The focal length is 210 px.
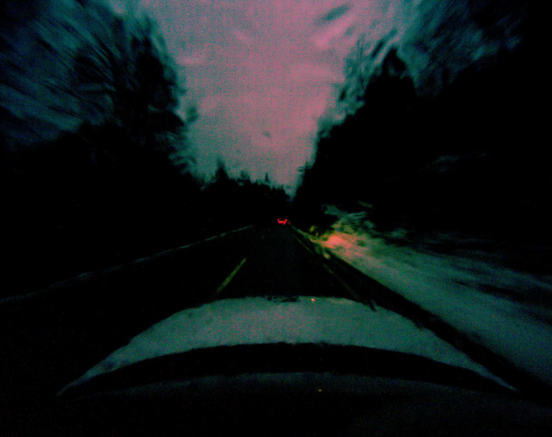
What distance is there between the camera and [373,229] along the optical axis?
1075 cm

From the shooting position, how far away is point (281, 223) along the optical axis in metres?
68.1

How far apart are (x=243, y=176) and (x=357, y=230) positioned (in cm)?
5353

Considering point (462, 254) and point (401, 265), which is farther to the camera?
point (401, 265)

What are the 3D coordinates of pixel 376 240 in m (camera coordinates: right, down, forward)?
(4.35, 1.05, 9.32)

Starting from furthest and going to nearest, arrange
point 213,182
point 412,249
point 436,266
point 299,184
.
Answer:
point 299,184
point 213,182
point 412,249
point 436,266

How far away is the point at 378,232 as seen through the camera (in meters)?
10.2

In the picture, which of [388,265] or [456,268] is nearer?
[456,268]

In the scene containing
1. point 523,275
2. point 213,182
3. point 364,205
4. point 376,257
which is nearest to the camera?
point 523,275

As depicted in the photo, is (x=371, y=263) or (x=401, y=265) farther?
(x=371, y=263)

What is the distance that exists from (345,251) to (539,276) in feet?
18.5

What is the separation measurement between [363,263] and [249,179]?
57000mm

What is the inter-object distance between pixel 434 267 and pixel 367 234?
5.69 metres

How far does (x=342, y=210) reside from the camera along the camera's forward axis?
21.2 m

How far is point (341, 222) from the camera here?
13831mm

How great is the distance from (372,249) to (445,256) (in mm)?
3548

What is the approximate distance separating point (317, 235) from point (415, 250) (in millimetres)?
8125

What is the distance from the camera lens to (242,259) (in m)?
7.92

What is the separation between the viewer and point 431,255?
18.8ft

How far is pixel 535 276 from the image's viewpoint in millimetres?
3448

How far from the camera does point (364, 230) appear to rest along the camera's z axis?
1154 cm

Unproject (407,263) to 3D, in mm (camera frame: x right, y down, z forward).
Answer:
(3683, 1319, 5945)

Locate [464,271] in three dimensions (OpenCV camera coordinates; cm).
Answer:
(404, 116, 453)
